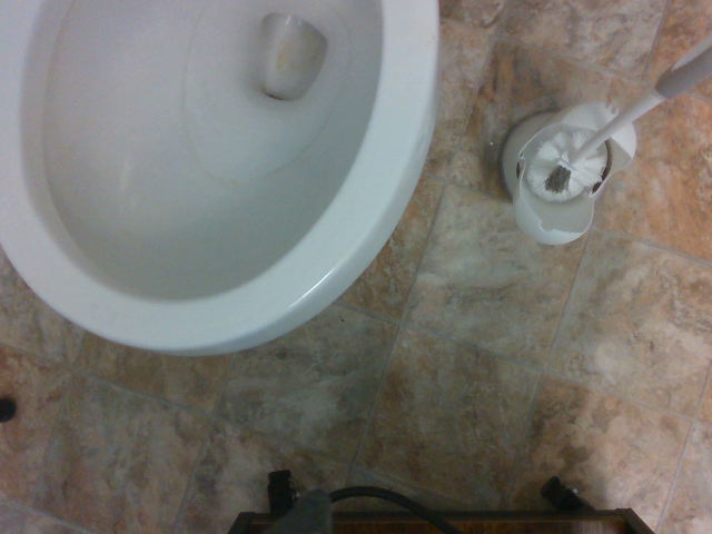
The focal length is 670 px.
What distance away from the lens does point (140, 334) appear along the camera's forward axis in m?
0.533

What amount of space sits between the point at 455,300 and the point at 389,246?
110 millimetres

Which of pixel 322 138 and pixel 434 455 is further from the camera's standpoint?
pixel 434 455

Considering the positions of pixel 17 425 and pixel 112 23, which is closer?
pixel 112 23

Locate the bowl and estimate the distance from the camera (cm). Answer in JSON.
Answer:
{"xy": [211, 167], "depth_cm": 69.3}

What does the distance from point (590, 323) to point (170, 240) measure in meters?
0.529

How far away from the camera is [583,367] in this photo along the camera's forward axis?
858 millimetres

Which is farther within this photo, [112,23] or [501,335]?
[501,335]

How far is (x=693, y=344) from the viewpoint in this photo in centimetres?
85.2

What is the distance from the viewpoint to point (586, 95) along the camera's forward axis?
86.4cm

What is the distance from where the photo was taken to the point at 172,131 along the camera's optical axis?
683mm

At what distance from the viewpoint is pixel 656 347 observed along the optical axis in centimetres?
85.3

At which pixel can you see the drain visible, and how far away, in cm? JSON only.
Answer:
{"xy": [290, 51], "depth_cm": 78.9}

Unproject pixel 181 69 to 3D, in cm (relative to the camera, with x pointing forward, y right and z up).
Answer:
(68.5, -17.8, 19.2)

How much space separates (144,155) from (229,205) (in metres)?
0.095

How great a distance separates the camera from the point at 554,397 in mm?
860

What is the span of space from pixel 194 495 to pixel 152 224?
16.69 inches

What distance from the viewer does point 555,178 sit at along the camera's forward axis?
0.755m

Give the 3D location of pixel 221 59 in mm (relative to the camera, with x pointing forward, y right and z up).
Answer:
(716, -144, 212)
